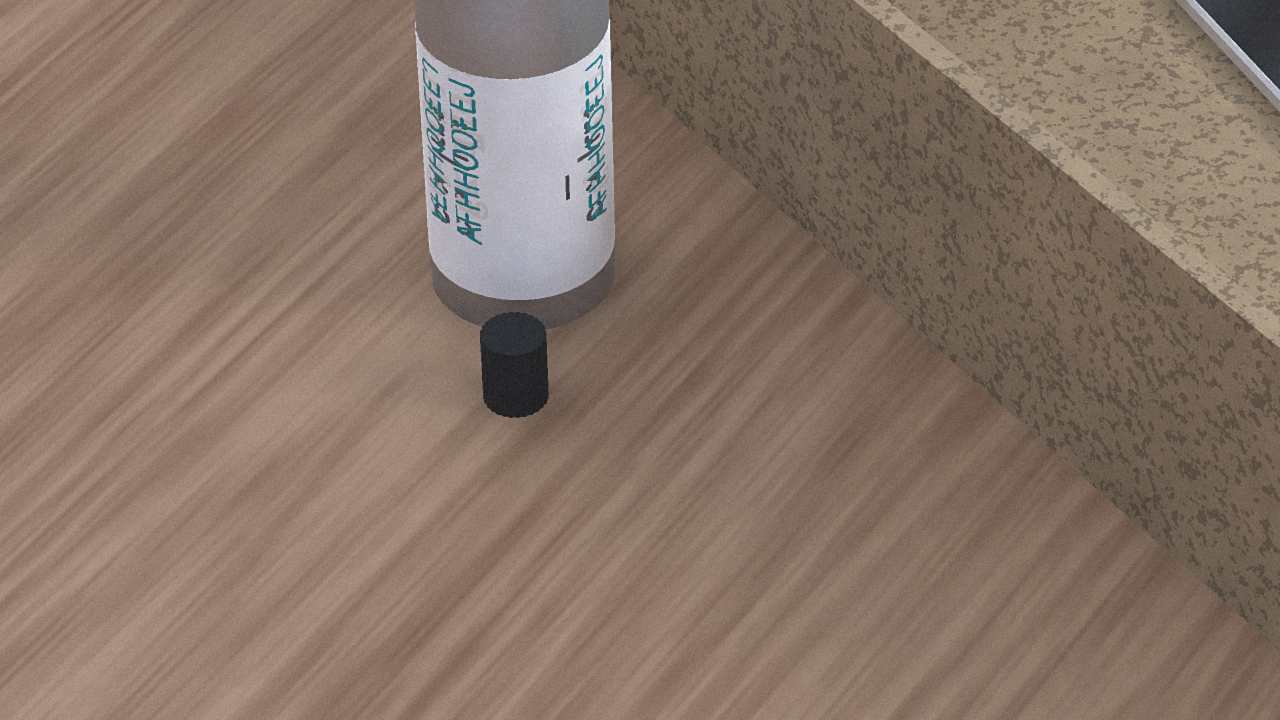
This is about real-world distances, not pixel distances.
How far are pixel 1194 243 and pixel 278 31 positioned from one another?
36.3 centimetres

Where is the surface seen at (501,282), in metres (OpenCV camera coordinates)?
(-0.048, -0.027, 1.484)

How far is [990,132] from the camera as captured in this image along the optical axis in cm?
140.1

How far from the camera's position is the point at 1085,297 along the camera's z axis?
1.392 m

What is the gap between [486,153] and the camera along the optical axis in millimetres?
1446

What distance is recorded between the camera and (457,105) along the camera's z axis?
4.718 feet

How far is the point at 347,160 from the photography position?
1.572 m

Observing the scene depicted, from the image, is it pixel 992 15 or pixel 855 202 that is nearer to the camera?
pixel 855 202

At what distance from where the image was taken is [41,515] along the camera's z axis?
143.3 centimetres

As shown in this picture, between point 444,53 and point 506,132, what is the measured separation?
0.035 meters

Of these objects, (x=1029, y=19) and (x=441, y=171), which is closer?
(x=441, y=171)

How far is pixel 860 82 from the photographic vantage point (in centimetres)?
146.0

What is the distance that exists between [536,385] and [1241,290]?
26.1cm

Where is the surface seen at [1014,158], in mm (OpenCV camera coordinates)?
(123, -66, 1394)

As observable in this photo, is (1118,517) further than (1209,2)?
No

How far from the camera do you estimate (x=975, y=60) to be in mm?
1606

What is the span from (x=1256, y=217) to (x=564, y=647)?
32.4 cm

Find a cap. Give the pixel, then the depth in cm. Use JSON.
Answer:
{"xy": [514, 364], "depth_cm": 144.9}
